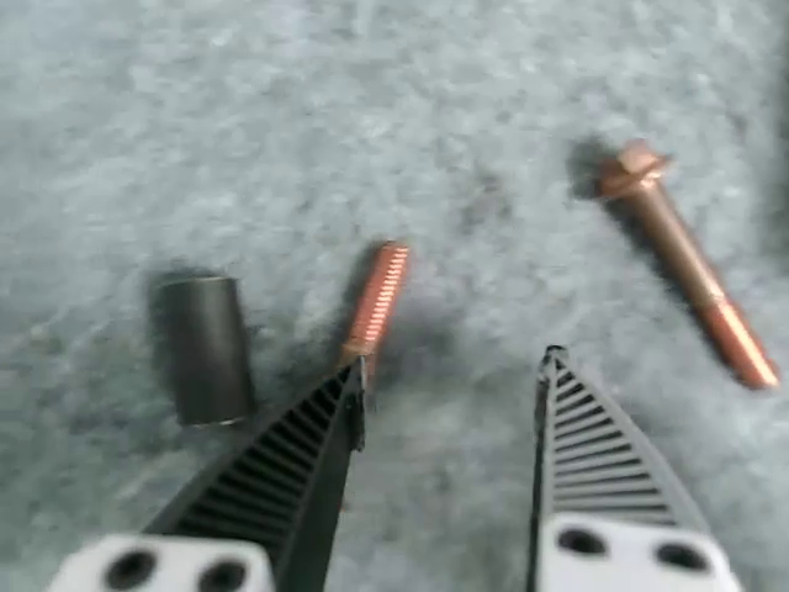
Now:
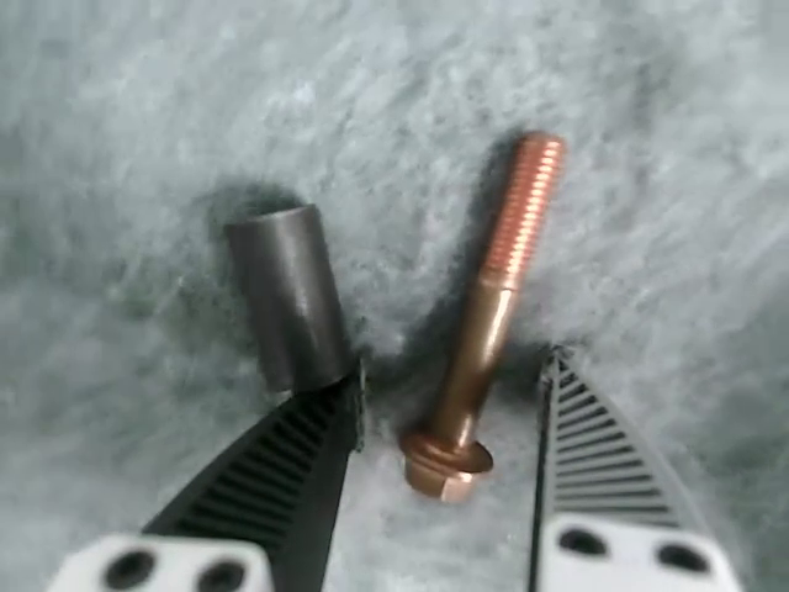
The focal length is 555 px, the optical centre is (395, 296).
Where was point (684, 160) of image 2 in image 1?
[497, 269]
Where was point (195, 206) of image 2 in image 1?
[130, 275]
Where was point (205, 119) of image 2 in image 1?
[147, 212]
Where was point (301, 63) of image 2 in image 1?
[226, 181]
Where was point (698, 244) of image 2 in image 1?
[512, 331]
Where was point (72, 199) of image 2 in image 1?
[25, 262]
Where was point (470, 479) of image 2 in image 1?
hidden
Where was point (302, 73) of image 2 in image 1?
[226, 187]
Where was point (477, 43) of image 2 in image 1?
[352, 180]
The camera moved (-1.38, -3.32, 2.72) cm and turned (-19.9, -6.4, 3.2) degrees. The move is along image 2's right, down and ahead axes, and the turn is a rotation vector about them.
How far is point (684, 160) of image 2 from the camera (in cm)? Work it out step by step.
In image 1: (497, 269)
Lens distortion: small
With the camera's turn undone = (497, 269) rotated by (19.9, 6.4, -3.2) degrees = (567, 51)
Disparity in x = 567 - 684 = -117 px
Pixels from centre = 567 - 395 = 172 px
Depth = (focal length * move right - pixels from centre * move ahead) / disparity = (555 * (-1.38) - 172 * 2.72) / (-117) = (-765.9 - 467.84) / (-117) = -1233.74 / (-117) = 10.5 cm
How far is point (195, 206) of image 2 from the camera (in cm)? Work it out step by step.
In image 1: (130, 275)
Lens distortion: small
With the camera's turn undone = (130, 275) rotated by (19.9, 6.4, -3.2) degrees = (181, 91)
Disparity in y = 91 - 206 = -115 px
Pixels from centre = 91 - 296 = -205 px
Depth = (focal length * move down - pixels from centre * move ahead) / disparity = (555 * (-3.32) - (-205) * 2.72) / (-115) = (-1842.6 - (-557.6)) / (-115) = -1285 / (-115) = 11.2 cm
